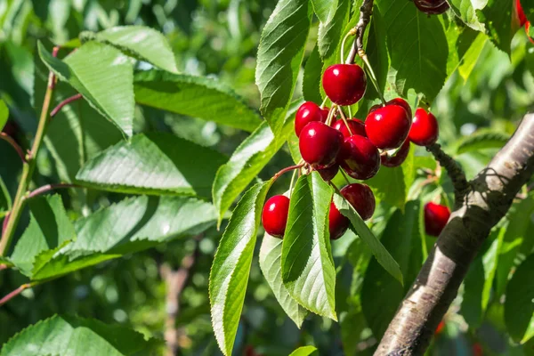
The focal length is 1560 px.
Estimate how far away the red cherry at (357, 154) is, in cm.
81.2
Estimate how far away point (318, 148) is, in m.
0.79
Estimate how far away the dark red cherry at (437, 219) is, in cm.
102.0
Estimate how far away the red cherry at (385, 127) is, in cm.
81.0
